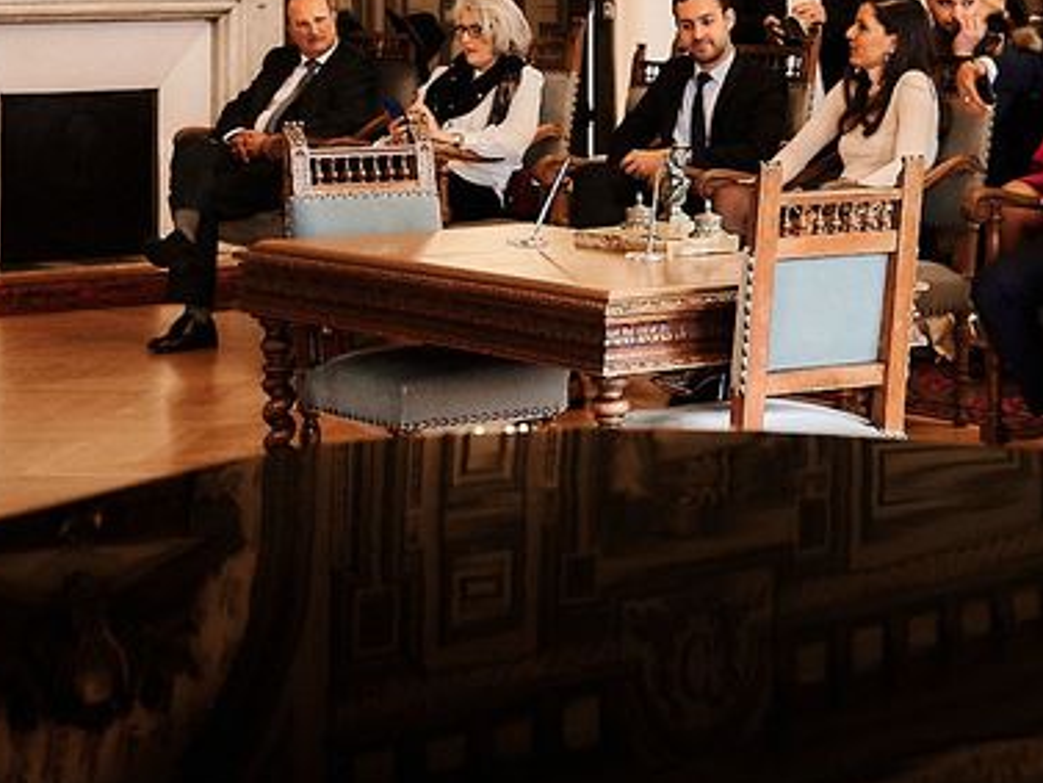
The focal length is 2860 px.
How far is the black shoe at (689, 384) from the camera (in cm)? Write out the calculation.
Edges: (659, 385), (729, 377)
Actual span across the line of sight ≈ 17.2 cm
Span in the image = sqrt((729 - 659)^2 + (385 - 377)^2) = 70 px
Depth = focal length * actual span / span in the image = 2860 * 17.2 / 70 = 702.7 cm
